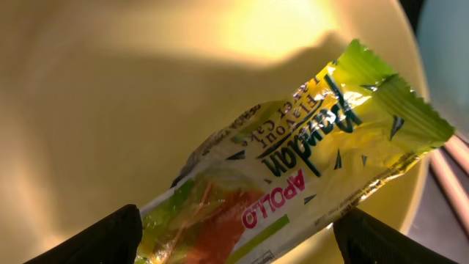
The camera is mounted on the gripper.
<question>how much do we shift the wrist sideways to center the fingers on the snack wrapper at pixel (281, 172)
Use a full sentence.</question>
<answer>Centering the tool tip on the snack wrapper at pixel (281, 172) calls for a sideways translation of 1.8 centimetres to the right.</answer>
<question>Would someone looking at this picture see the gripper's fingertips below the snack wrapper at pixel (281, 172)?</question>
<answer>Yes.</answer>
